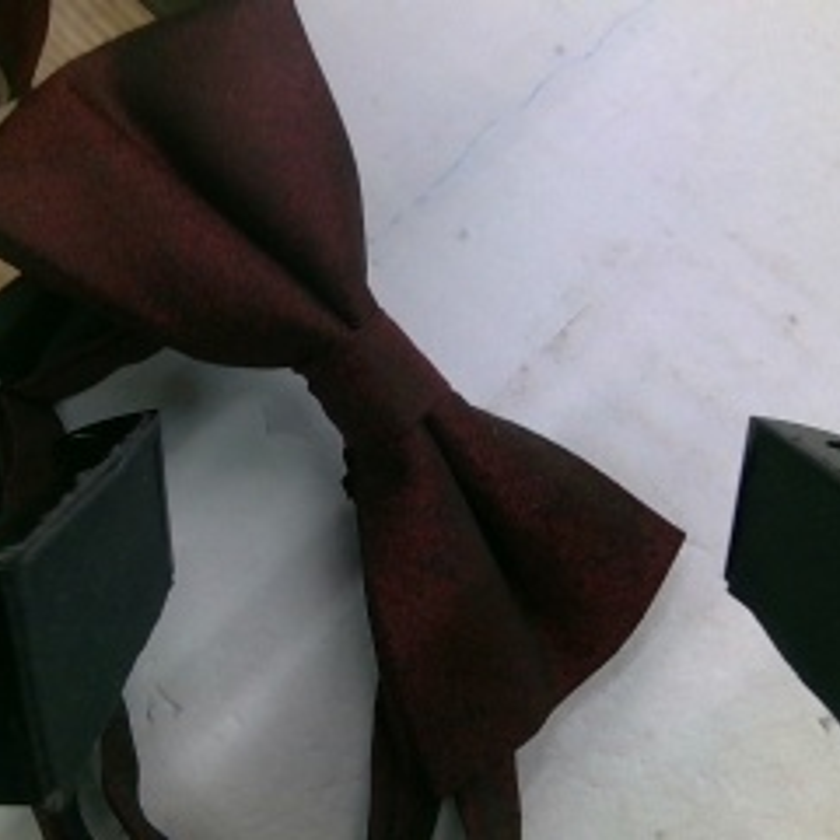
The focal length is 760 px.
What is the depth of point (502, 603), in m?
0.117
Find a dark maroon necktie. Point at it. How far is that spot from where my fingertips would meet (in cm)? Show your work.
Where the fingertips would meet: at (444, 461), depth: about 11.2 cm
Dark maroon necktie: at (159, 183), depth: about 10.2 cm
Forward = object depth - fingertip depth = 10.2 - 11.2 = -1.0 cm
Right of the fingertips: about -4.0 cm
Down from the fingertips: about -3.8 cm
Total distance = sqrt(forward^2 + right^2 + down^2) = sqrt((-1.0)^2 + (-4.0)^2 + (-3.8)^2) = 5.6 cm
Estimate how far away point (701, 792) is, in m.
0.126
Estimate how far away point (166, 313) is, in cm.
10.1
